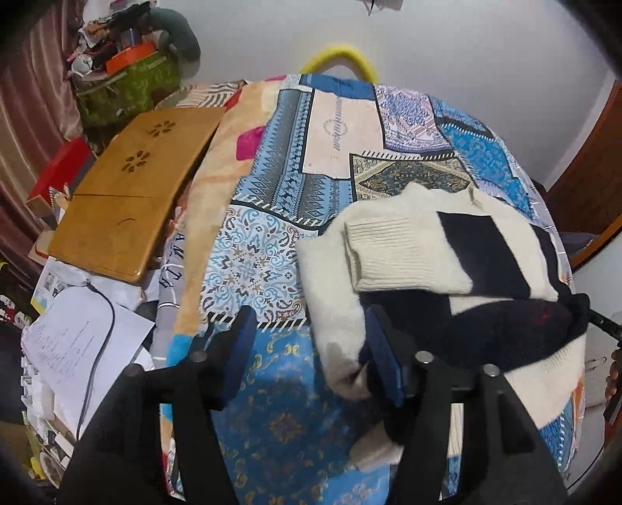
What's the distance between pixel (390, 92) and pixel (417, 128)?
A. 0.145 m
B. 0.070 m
A
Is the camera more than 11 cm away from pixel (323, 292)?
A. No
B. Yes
B
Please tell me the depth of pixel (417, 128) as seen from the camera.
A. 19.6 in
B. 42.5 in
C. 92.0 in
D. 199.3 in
A
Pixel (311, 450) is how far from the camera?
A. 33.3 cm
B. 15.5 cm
B
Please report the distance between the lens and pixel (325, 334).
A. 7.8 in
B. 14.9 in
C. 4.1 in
A
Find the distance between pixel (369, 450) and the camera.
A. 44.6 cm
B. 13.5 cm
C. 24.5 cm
B
